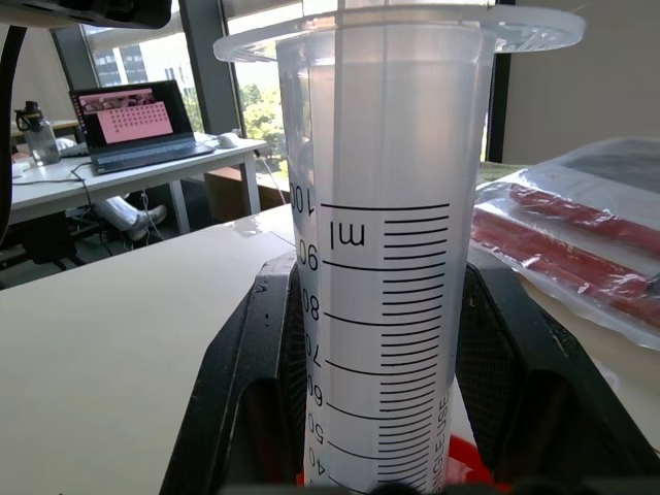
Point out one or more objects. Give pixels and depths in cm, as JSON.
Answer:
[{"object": "syringe", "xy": [382, 267], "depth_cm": 6.8}]

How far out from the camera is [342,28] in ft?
0.197

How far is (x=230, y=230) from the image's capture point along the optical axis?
539mm

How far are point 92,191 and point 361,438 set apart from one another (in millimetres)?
1113

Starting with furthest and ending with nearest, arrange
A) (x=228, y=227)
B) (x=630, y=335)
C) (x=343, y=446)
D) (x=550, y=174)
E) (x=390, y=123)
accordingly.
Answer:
(x=228, y=227), (x=550, y=174), (x=630, y=335), (x=343, y=446), (x=390, y=123)

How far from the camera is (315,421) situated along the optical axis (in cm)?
8.7

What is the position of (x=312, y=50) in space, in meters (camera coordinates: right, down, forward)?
(-0.002, -0.031, 0.064)

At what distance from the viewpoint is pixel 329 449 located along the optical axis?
8.7 centimetres

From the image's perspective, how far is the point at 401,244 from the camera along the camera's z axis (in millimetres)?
66

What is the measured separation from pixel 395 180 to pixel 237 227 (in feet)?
1.648

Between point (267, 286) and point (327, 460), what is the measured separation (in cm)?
4.2

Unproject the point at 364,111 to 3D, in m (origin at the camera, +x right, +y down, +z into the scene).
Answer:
(0.006, -0.021, 0.062)

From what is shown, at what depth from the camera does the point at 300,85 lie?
6.7 centimetres

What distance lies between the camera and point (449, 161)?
0.212ft

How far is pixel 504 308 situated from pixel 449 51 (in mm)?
42

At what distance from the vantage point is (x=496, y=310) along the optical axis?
0.067 meters

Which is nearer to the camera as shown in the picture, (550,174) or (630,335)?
(630,335)

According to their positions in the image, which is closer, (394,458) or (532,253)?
(394,458)
